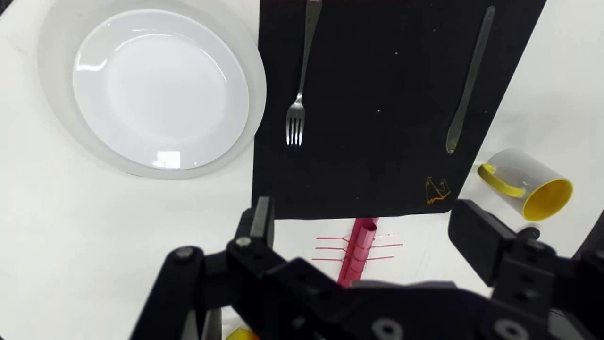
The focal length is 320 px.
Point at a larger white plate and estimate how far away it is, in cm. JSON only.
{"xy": [257, 95], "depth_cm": 39.7}
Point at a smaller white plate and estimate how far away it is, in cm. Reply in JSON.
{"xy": [160, 89], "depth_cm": 38.4}
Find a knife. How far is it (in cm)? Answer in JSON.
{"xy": [465, 95], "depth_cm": 47.2}
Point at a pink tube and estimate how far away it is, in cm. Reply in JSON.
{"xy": [360, 250], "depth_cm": 58.1}
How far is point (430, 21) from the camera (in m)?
0.408
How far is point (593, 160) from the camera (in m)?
0.603
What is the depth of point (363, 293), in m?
0.084
